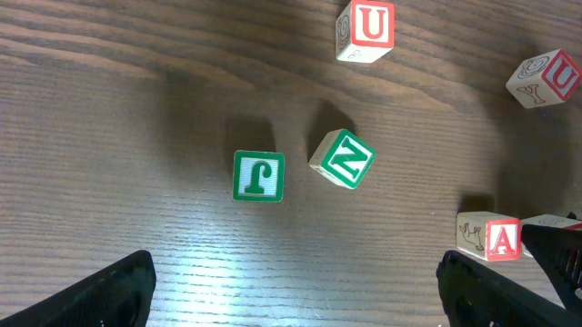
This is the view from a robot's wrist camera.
Q: Suppose another picture is butted against this photo's left edge. Is the wooden cube near x=487, y=230 nearer that shared border than the opposite edge?
A. yes B. no
A: B
Q: If only the right half of the picture were blacked out, would the block near x=544, y=81 be mostly blacked out too?
A. no B. yes
A: B
